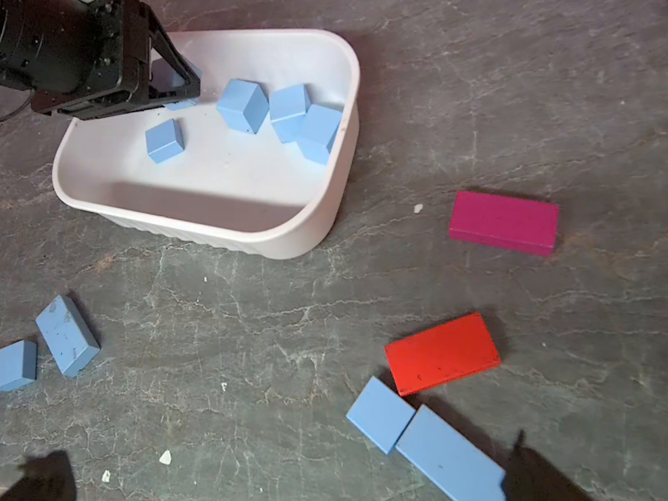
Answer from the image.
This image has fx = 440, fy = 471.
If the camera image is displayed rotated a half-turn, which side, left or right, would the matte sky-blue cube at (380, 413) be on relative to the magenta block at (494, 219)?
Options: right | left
right
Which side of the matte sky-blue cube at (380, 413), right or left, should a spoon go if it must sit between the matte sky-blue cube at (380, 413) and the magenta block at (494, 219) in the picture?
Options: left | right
right
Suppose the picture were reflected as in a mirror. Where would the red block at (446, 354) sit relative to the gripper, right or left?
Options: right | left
left
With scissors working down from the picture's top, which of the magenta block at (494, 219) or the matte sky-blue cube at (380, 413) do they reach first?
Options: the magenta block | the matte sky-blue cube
the magenta block
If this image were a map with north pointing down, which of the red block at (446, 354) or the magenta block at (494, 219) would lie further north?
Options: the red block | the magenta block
the red block
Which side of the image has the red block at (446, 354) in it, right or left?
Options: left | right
right
